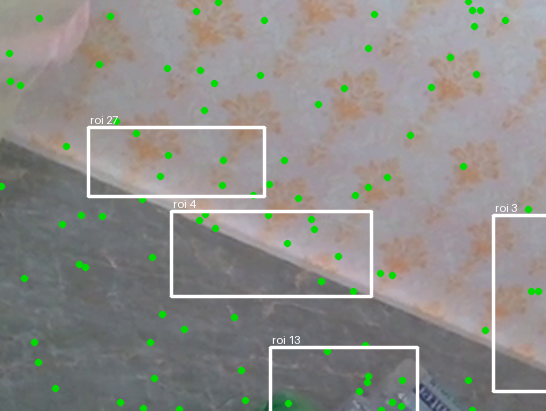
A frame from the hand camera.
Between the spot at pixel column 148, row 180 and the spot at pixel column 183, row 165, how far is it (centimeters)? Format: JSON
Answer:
{"answer_cm": 3.6}
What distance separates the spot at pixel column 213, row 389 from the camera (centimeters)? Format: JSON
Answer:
{"answer_cm": 48.4}
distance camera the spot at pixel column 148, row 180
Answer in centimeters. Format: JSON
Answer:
{"answer_cm": 66.1}
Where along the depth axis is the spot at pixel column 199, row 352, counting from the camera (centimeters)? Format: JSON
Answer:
{"answer_cm": 50.7}
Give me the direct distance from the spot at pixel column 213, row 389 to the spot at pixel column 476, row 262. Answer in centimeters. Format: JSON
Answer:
{"answer_cm": 36.9}
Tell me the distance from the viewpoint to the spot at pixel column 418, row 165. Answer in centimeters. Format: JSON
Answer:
{"answer_cm": 66.9}
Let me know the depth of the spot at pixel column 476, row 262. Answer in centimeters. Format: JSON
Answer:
{"answer_cm": 73.4}
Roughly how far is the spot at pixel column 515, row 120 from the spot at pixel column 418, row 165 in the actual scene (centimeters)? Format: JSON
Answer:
{"answer_cm": 10.0}
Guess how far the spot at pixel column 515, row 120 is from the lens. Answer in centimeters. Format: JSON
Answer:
{"answer_cm": 64.8}
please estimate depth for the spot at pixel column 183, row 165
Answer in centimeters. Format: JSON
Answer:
{"answer_cm": 65.8}
